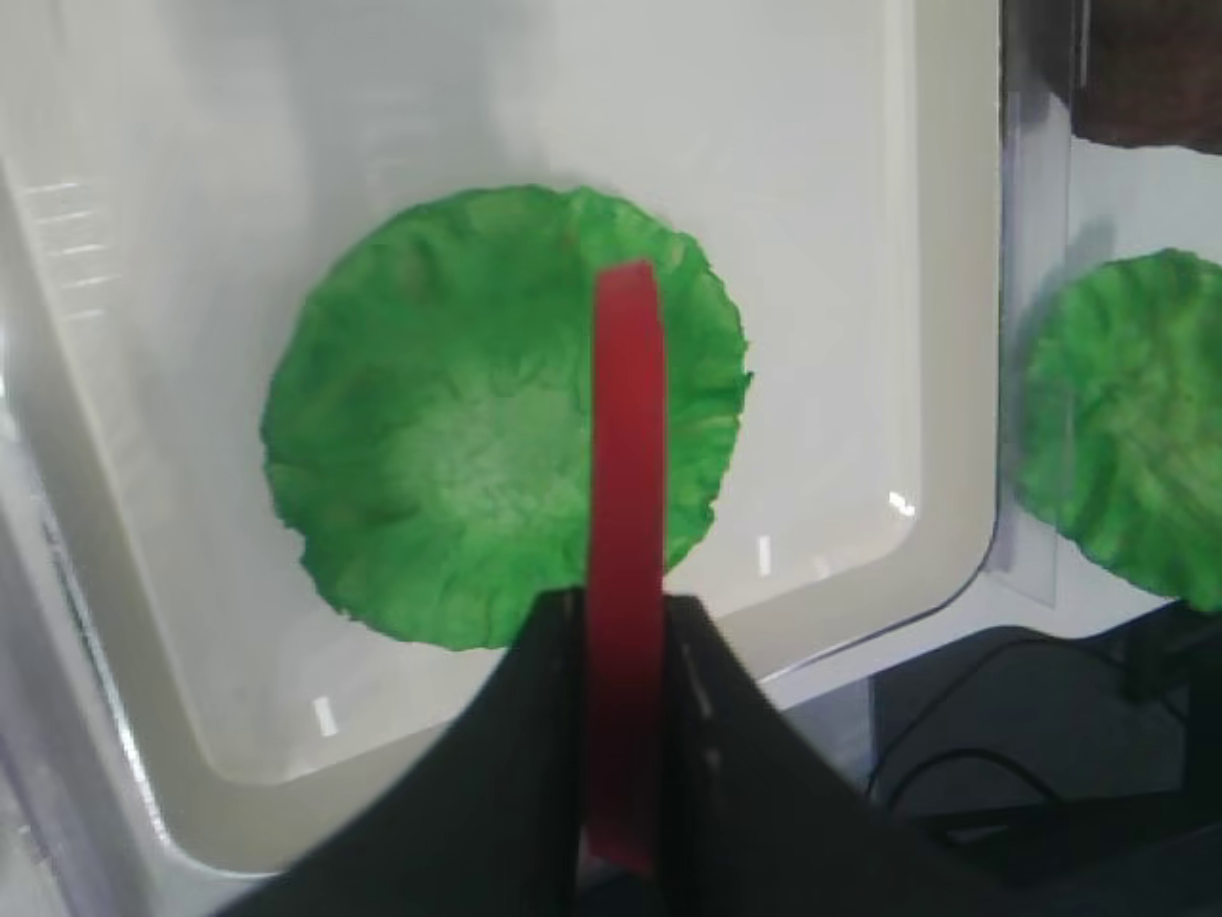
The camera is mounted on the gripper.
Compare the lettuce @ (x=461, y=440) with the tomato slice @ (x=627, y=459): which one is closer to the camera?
The closer one is the tomato slice.

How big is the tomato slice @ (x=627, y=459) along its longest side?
Probably 67 mm.

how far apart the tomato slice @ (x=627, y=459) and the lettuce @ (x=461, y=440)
My estimate is 133 mm.

